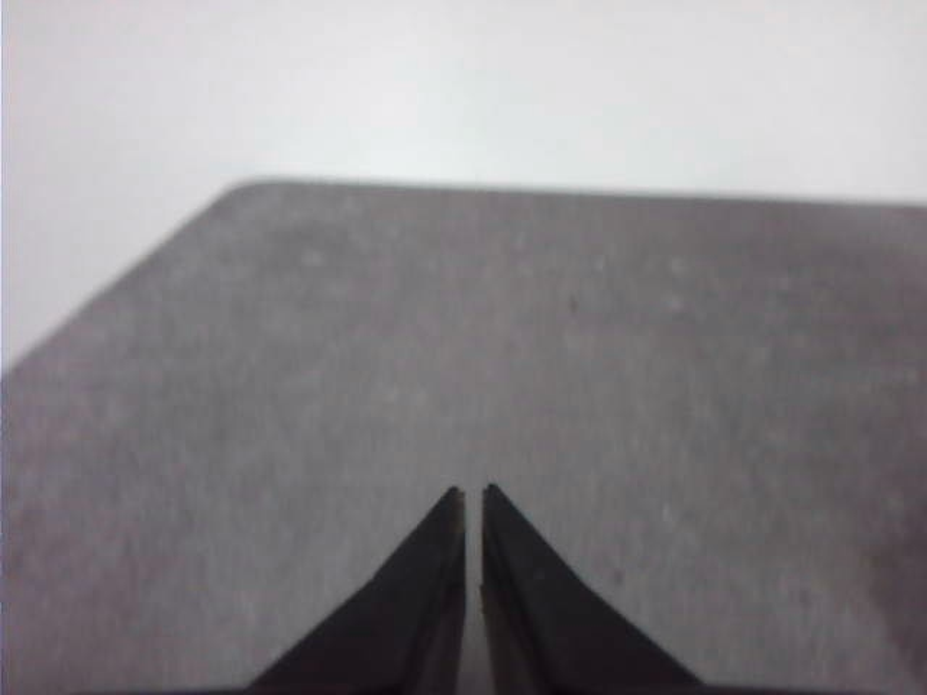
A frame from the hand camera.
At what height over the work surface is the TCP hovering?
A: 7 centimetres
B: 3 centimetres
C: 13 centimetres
C: 13 centimetres
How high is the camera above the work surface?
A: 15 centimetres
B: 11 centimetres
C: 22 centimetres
C: 22 centimetres
